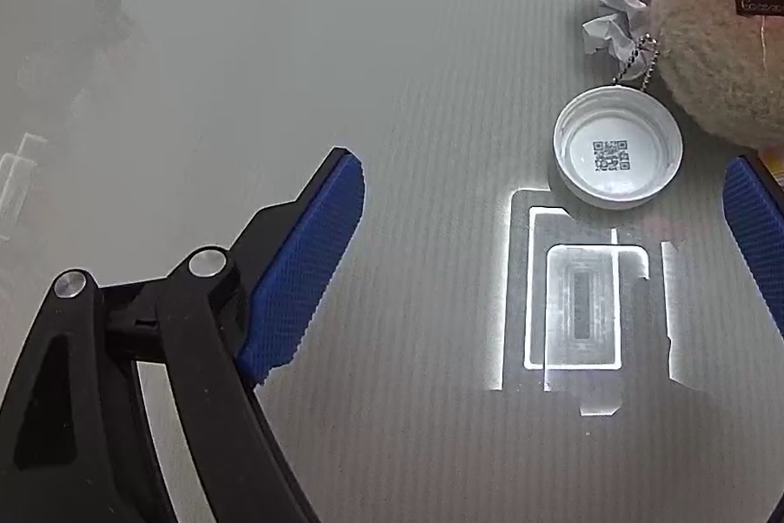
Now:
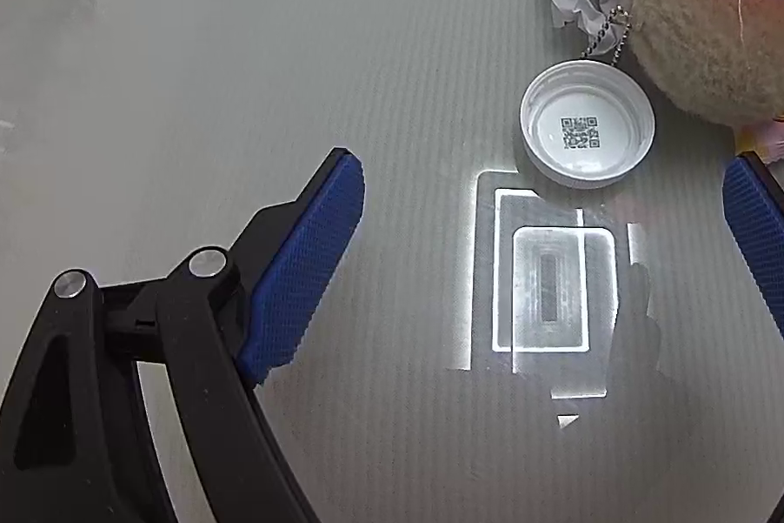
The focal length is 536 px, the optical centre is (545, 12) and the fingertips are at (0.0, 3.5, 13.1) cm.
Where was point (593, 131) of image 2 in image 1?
[623, 154]
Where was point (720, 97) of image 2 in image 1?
[744, 120]
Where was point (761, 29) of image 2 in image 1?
[783, 54]
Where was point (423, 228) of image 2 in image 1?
[458, 246]
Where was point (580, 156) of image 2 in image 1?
[611, 177]
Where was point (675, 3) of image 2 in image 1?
[701, 30]
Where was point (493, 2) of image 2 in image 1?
[526, 26]
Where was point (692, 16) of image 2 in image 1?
[716, 43]
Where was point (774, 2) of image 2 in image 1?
out of view
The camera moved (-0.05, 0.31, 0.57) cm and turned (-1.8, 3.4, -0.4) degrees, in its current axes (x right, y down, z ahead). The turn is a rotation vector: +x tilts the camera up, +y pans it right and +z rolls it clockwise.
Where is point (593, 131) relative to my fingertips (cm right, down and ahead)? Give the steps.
In image 1: (623, 154)
Lens distortion: small
Corrected for the turn = (623, 154) rotated by (1.8, -3.4, 0.4) degrees = (589, 136)
Disparity in y = 136 - 131 = 5 px, too small to triangulate
Estimated depth: about 15.9 cm
Right of the camera = (x - centre x) * depth / focal length = (593 - 545) * 15.9 / 536 = 1.4 cm
Down from the camera = (y - centre y) * depth / focal length = (131 - 12) * 15.9 / 536 = 3.5 cm
From the fingertips = (right, down, depth) - fingertips = (1.4, 3.5, 15.9) - (0.0, 3.5, 13.1) = (1.4, 0.0, 2.8) cm
Between the fingers? no
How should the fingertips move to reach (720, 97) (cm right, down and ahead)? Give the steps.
In image 1: (744, 120)
Lens distortion: too large to triangulate
Estimated depth: about 13.6 cm
Right of the camera: about 4.7 cm
Down from the camera: about 2.3 cm
From the fingertips = (right, down, depth) - fingertips = (4.7, 2.3, 13.6) - (0.0, 3.5, 13.1) = (4.7, -1.2, 0.5) cm
Between the fingers? maybe
